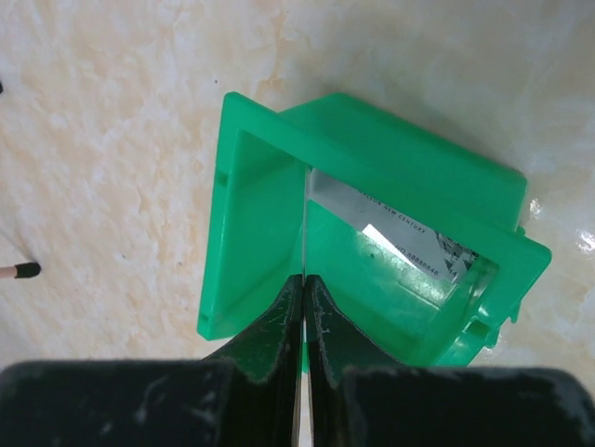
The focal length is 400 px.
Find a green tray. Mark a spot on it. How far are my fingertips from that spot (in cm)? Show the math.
Where the fingertips would meet: at (305, 282), depth ~ 14.9 cm
Green tray: at (416, 158), depth ~ 16.1 cm
Ahead = object depth - fingertip depth = 16.1 - 14.9 = 1.2 cm
Right of the fingertips ~ 4.4 cm
Down from the fingertips ~ -4.7 cm
Straight-line distance = sqrt(ahead**2 + right**2 + down**2) = sqrt(1.2**2 + 4.4**2 + (-4.7)**2) = 6.5 cm
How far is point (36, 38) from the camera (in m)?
0.312
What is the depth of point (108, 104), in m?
0.304
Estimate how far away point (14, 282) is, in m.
0.587
